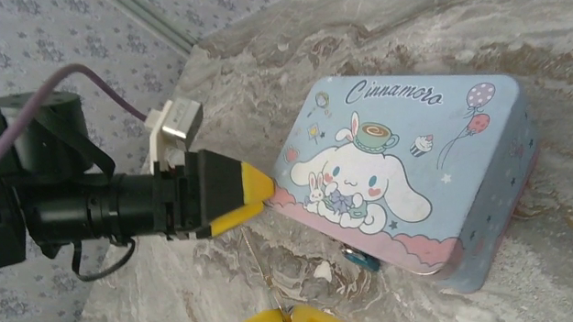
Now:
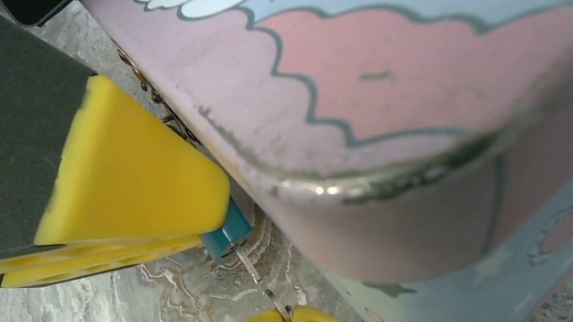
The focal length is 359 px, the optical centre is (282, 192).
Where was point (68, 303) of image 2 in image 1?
out of view
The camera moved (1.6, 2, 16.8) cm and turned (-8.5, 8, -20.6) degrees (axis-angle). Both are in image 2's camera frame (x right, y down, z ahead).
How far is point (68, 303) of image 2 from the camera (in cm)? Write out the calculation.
In image 1: out of view, so can't triangulate
Depth ≈ 18.2 cm
